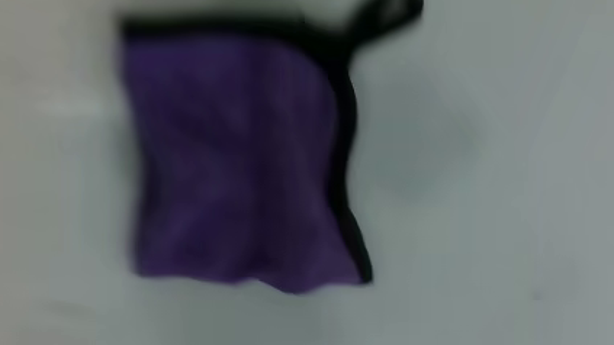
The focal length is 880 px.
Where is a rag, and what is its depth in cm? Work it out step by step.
Position in the image: (243, 160)
Edge pixels: (271, 17), (289, 292)
Apparent size = sqrt((289 - 271)**2 + (292 - 17)**2) = 276 px
True size ~ 12.5 cm
Distance from the camera = focal length * true size / apparent size = 880 * 12.5 / 276 = 39.9 cm
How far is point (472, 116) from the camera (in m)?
0.422
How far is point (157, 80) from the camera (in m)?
0.378
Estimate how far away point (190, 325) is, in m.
0.418
